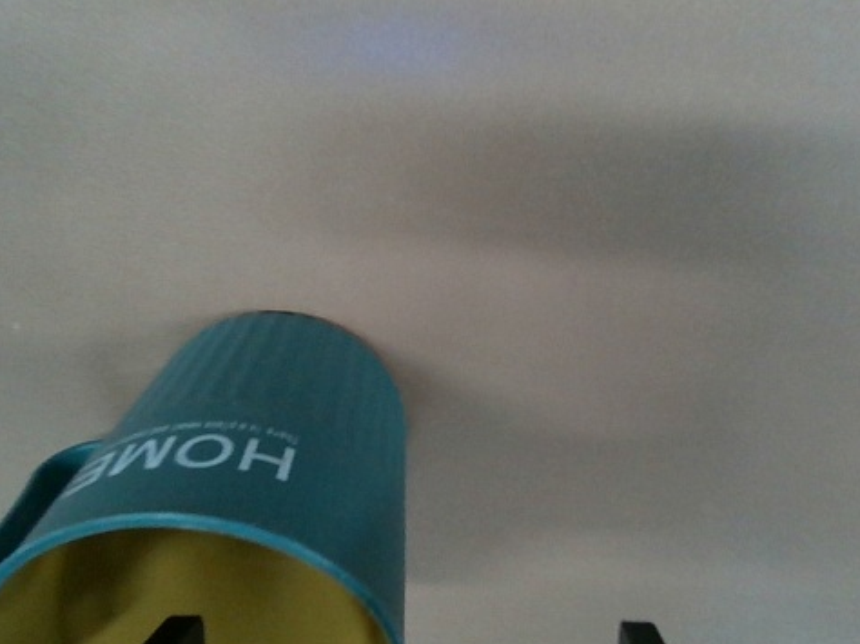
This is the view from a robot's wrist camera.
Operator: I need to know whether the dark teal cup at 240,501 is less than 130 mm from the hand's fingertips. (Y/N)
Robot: Y
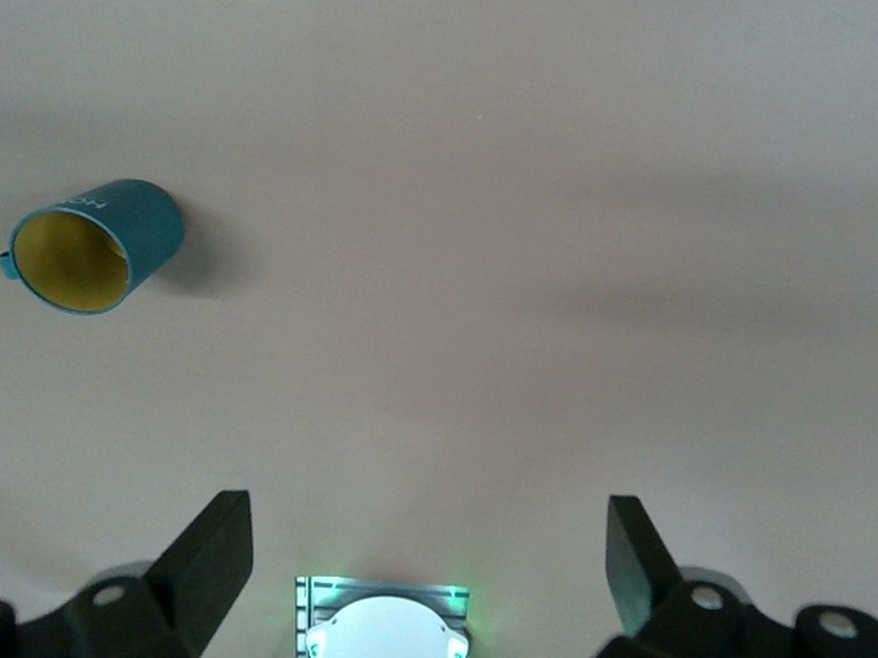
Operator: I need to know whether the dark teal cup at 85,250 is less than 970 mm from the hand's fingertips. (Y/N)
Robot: Y
